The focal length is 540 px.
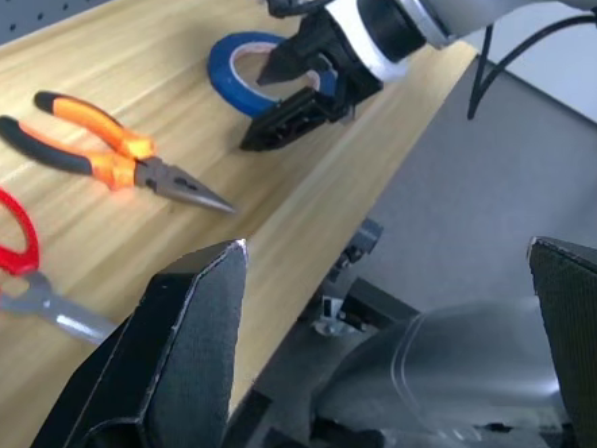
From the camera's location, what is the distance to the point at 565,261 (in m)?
0.089

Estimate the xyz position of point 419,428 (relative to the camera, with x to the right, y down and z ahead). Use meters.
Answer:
(0.112, 0.189, 0.486)

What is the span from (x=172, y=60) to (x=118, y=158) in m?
0.137

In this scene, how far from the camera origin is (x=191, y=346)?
7.6 cm

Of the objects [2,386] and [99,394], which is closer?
[99,394]

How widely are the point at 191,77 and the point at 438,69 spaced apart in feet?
0.924

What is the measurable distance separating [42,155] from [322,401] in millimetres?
406

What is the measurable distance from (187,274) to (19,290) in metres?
0.250

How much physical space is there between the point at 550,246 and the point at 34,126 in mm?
353

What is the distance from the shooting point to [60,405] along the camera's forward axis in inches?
2.64

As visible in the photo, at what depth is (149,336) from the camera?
7.1 cm

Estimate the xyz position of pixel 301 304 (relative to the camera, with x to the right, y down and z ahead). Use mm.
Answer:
(3, 50, 335)

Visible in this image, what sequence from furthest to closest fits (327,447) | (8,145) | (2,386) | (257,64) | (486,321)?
(327,447), (257,64), (486,321), (8,145), (2,386)

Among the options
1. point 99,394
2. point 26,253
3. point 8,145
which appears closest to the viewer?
point 99,394

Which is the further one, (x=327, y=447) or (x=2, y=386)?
(x=327, y=447)

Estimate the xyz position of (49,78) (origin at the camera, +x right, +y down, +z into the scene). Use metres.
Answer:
(-0.178, -0.105, 0.393)

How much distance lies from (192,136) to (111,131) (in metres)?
0.058

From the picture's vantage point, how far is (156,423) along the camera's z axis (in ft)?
0.213

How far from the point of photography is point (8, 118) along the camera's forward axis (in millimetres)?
346

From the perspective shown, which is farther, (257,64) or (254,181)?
(257,64)

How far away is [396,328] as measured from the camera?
0.503 m

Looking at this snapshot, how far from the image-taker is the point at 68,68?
1.332ft

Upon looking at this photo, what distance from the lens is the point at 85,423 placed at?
0.063 m
